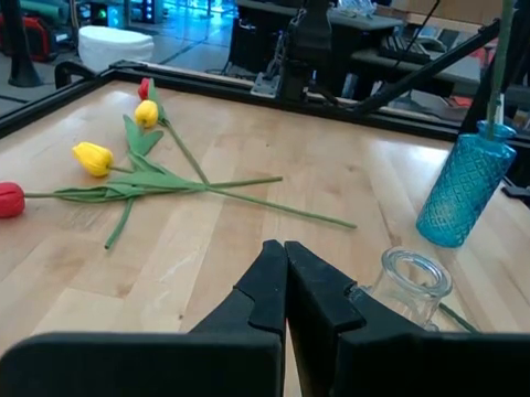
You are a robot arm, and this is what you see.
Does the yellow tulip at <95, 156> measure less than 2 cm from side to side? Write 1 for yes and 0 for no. 0
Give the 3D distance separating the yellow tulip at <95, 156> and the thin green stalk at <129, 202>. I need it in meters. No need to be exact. Just about 0.07 m.
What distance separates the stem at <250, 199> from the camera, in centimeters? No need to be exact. Roughly 42 cm.
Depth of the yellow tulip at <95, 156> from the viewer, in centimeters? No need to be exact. It's 40 cm away.
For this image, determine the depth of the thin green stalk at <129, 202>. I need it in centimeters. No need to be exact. It's about 38 cm away.
